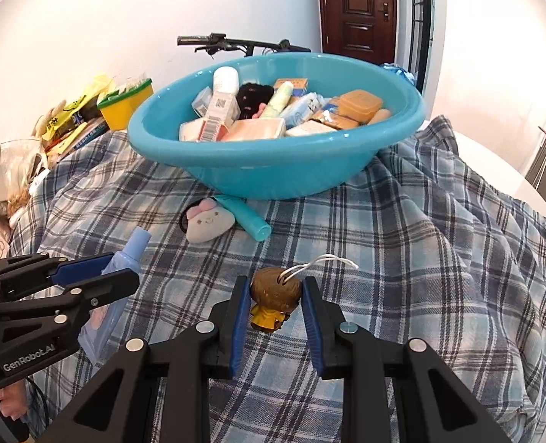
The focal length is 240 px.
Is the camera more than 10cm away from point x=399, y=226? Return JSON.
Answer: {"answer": true}
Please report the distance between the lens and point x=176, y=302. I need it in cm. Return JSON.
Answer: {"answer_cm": 17.5}
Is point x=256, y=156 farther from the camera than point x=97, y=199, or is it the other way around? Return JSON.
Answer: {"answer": "point x=97, y=199"}
